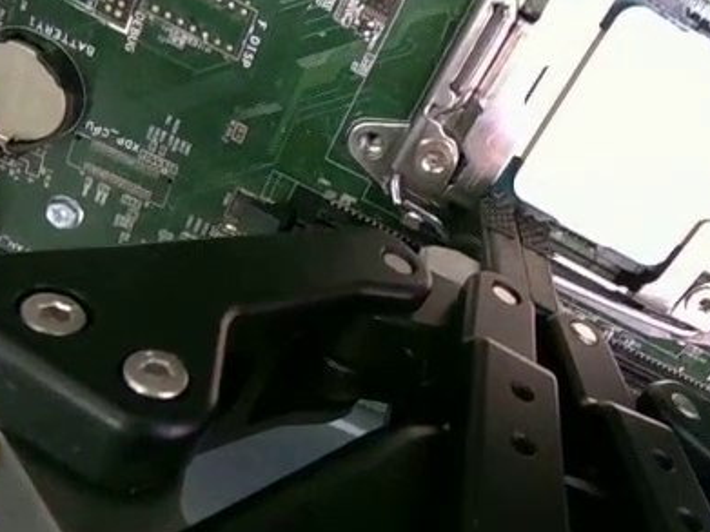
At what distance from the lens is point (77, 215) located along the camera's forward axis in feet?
0.543

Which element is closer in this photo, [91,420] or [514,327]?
[91,420]

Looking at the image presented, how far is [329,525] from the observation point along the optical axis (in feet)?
0.234

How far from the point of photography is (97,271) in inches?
3.37

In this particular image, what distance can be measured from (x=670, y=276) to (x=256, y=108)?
9.5 centimetres

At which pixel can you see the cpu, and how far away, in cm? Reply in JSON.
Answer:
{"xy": [658, 140], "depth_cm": 13.6}

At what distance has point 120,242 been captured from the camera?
16.9cm

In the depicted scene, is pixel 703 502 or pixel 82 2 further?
pixel 82 2

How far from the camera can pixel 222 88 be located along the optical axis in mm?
150

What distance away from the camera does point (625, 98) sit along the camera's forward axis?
5.26 inches

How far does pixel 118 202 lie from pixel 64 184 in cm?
1.2

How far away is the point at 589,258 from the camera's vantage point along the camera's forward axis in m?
0.155

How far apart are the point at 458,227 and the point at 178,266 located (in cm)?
7.3

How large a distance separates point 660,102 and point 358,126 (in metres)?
0.059

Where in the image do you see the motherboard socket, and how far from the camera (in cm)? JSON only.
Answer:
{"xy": [458, 64], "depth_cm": 13.8}

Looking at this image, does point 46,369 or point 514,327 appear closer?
point 46,369

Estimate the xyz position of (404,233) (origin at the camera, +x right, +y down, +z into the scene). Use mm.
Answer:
(11, -7, 160)

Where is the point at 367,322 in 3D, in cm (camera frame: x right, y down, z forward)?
(0.2, 0.8, 10.6)

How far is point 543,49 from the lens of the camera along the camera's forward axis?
132 mm
